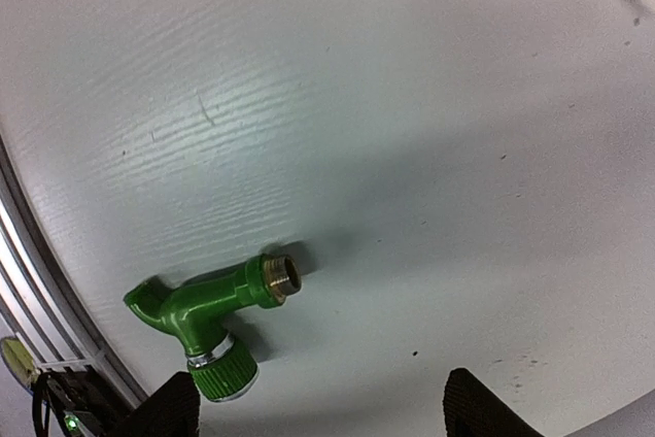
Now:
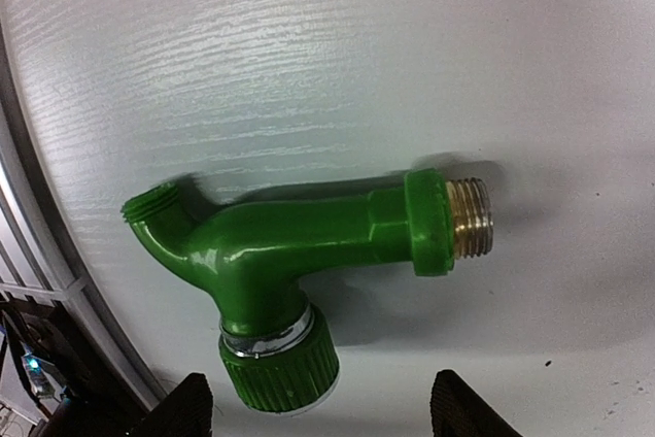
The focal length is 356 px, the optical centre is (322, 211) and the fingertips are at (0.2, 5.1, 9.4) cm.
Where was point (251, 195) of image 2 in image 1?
[188, 281]
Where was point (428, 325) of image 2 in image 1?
[308, 338]
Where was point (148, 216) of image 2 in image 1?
[137, 301]
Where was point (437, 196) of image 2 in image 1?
[256, 270]
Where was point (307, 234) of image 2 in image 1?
[212, 297]
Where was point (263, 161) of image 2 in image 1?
[190, 263]
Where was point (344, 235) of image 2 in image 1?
[225, 295]
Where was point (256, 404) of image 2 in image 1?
[211, 394]
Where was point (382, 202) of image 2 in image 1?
[239, 276]
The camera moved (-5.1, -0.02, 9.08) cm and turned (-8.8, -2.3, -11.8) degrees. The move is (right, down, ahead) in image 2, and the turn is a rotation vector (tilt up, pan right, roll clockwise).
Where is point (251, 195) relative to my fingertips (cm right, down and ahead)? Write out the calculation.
Match in image 1: (188, 281)
Lens distortion: too large to triangulate
Depth ≈ 10.9 cm
Right of the camera = (x − centre x) × depth ÷ focal length = (251 − 322) × 10.9 ÷ 356 = -2.2 cm
Down from the camera = (y − centre y) × depth ÷ focal length = (195 − 211) × 10.9 ÷ 356 = -0.5 cm
From the fingertips = (right, down, depth) − fingertips = (-2.2, -0.5, 10.9) − (0.2, 5.1, 9.4) = (-2.4, -5.6, 1.5) cm
Between the fingers? no
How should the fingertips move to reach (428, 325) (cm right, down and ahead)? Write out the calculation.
Match in image 1: (308, 338)
Lens distortion: too large to triangulate
Depth ≈ 12.5 cm
Right of the camera ≈ 4.0 cm
Down from the camera ≈ 4.3 cm
From the fingertips = (right, down, depth) − fingertips = (4.0, 4.3, 12.5) − (0.2, 5.1, 9.4) = (3.8, -0.8, 3.1) cm
Between the fingers? no
